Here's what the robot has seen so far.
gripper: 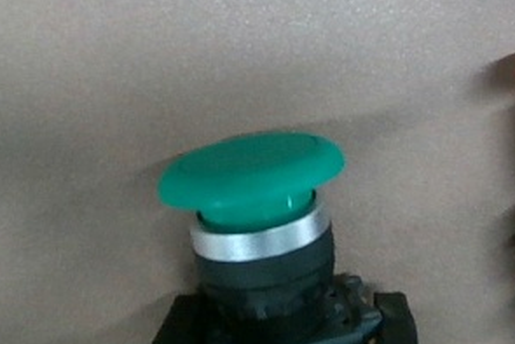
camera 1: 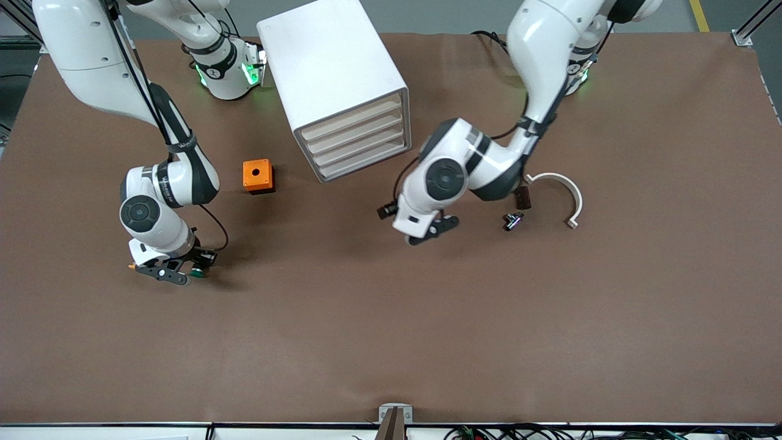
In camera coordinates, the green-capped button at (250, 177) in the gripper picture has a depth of 0.128m.
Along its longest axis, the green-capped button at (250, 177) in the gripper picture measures 0.036m.
